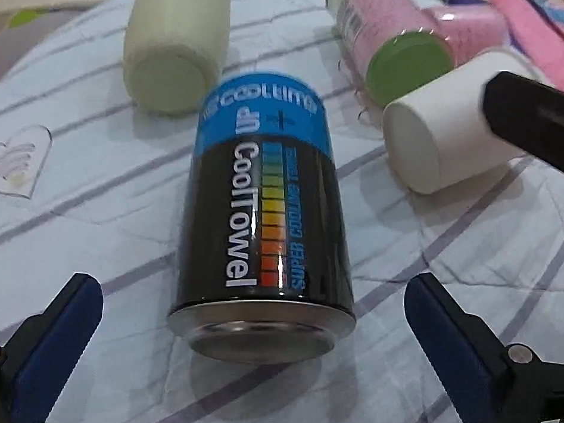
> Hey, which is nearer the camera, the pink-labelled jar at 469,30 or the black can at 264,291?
black can
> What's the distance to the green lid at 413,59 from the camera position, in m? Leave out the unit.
0.212
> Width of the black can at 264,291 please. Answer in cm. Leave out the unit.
5.7
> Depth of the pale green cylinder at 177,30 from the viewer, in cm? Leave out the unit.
20.8
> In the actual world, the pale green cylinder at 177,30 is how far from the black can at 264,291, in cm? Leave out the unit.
16.9
